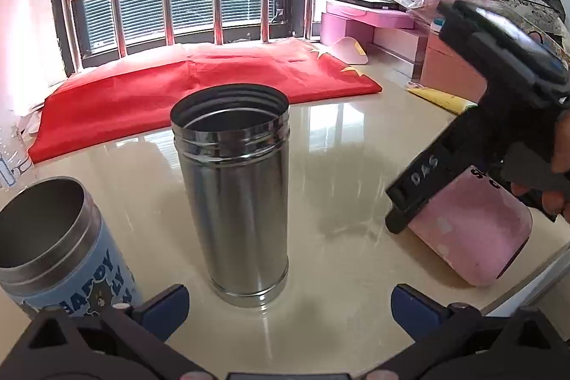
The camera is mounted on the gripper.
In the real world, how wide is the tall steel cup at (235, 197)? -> 5.8 cm
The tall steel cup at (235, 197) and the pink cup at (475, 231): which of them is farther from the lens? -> the pink cup
